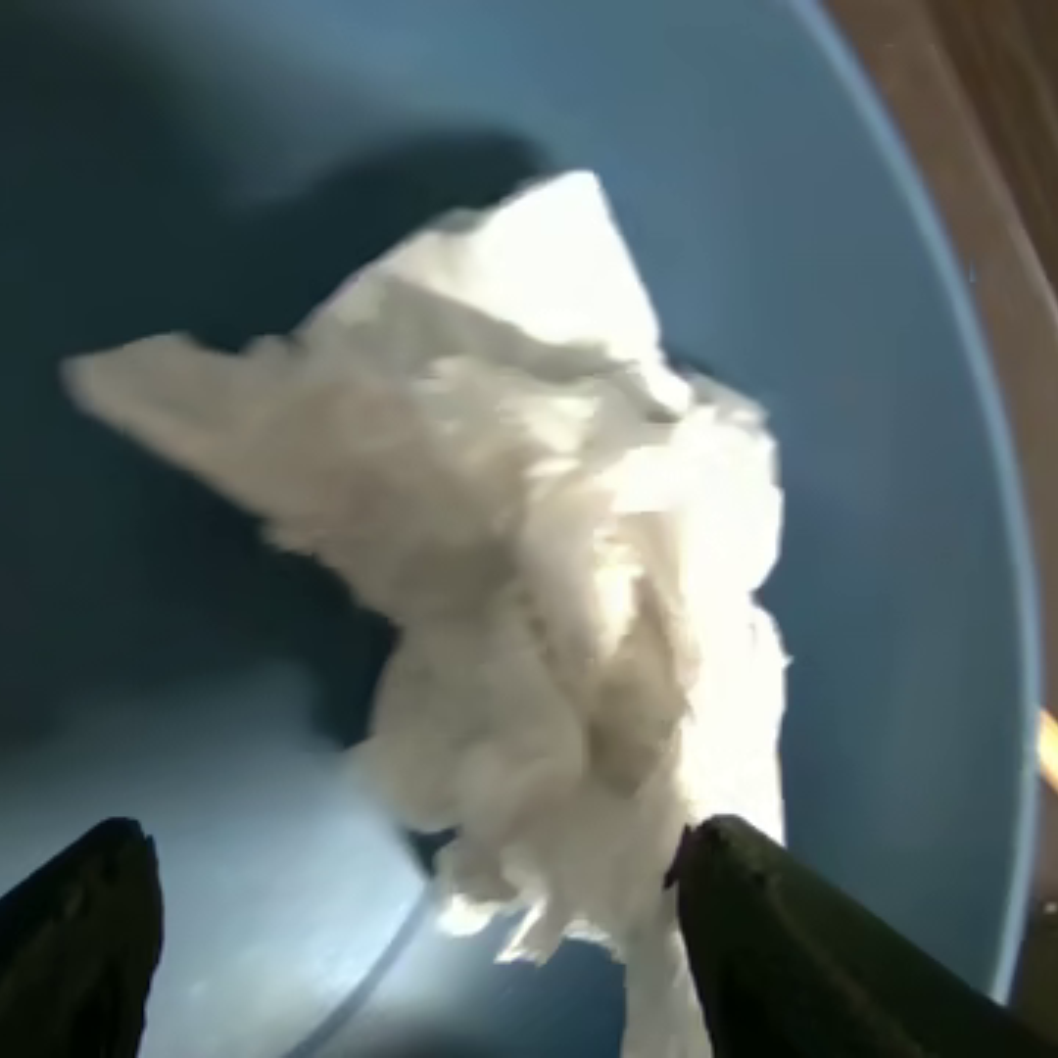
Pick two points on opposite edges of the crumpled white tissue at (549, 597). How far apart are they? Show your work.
True size ≈ 5.8 cm
Edges: (372, 721), (774, 440)
Size in pixels = √((774 − 372)² + (721 − 440)²) = 490 px
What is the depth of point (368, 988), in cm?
12.7
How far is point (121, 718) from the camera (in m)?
0.117
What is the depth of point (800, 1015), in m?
0.069
